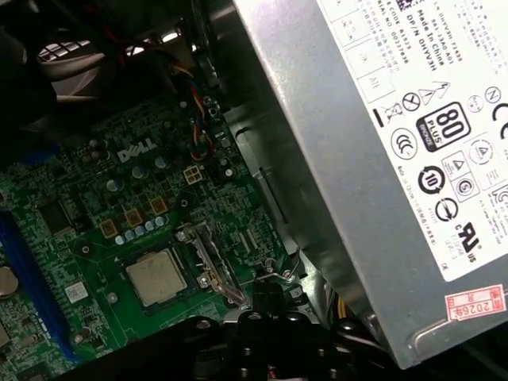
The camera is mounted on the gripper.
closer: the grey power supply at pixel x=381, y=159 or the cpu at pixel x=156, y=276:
The grey power supply
